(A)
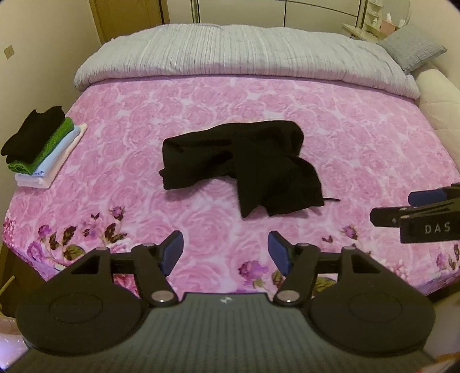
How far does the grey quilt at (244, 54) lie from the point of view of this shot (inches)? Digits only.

34.6

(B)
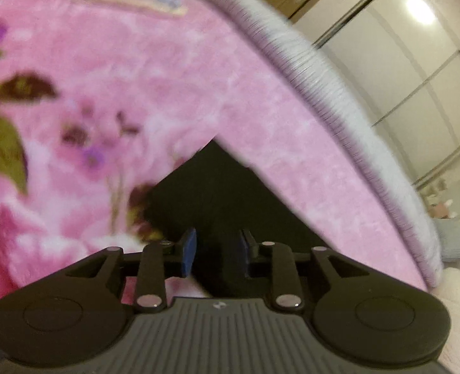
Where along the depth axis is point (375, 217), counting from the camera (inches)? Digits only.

29.7

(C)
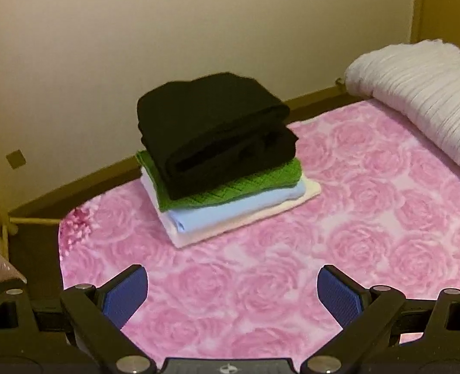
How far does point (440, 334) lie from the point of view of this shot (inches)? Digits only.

2.3

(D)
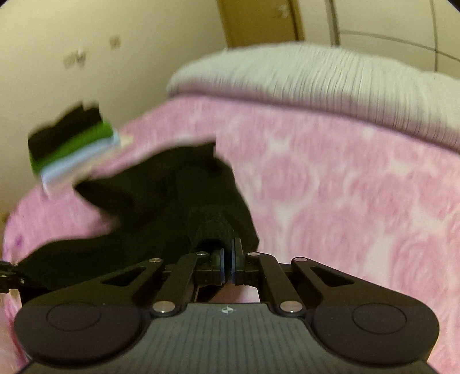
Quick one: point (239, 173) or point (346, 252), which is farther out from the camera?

point (239, 173)

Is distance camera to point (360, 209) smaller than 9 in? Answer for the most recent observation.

No

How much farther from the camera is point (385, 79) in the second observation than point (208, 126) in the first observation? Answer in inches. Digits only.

38.9

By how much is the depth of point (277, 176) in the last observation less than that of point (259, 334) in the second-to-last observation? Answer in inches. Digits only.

3.1

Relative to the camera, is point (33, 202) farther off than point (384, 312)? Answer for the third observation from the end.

Yes

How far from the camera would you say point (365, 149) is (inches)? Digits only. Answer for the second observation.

33.7

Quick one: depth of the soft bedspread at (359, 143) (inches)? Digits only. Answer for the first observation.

25.2

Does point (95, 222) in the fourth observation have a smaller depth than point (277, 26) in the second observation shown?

Yes

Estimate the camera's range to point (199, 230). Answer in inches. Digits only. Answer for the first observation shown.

19.8

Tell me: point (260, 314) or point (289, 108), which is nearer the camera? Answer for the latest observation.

point (260, 314)

